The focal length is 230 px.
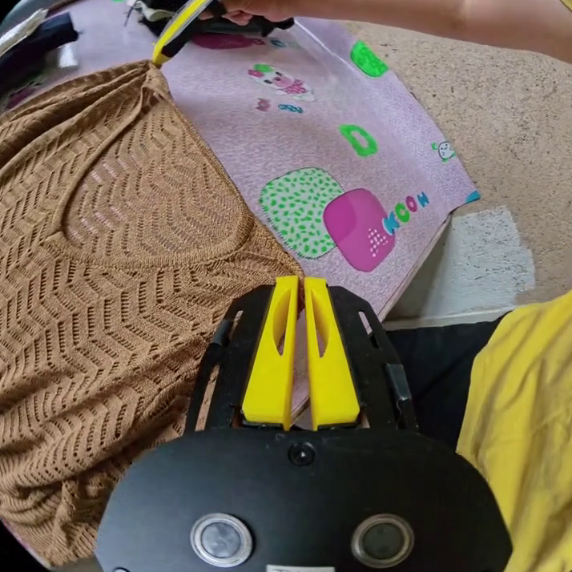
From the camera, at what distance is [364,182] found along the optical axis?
339mm

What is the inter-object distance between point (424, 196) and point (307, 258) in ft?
1.19

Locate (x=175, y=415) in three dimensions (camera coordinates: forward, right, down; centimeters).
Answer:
(16.4, -9.7, 11.0)

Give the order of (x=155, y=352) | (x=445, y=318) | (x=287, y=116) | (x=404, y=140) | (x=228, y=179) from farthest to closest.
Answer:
(x=445, y=318) → (x=404, y=140) → (x=287, y=116) → (x=228, y=179) → (x=155, y=352)

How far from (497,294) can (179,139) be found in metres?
0.82

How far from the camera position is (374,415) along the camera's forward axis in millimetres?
60

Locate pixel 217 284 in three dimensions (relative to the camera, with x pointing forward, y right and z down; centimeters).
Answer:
(20.3, -6.3, -0.1)

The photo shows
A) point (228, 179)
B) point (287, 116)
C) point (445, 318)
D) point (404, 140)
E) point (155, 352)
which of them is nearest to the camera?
point (155, 352)

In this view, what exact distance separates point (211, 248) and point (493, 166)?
1.955 feet

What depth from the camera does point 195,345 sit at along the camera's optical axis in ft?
0.59

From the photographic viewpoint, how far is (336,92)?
1.250ft

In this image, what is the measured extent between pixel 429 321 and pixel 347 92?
80.2cm

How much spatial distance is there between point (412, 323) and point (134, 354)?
912 millimetres

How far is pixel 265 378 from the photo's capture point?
7.3 centimetres

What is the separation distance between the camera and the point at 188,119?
9.32 inches

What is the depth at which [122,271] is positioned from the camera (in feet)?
0.55

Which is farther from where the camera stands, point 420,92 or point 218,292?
point 420,92

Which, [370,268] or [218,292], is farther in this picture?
[370,268]

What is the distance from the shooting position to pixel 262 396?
68 millimetres

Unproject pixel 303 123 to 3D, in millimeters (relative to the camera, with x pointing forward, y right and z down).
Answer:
(315, 22, -266)

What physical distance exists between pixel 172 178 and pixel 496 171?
0.62 m

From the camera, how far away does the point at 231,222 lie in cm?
22.1

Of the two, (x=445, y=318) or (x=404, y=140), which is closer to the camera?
(x=404, y=140)
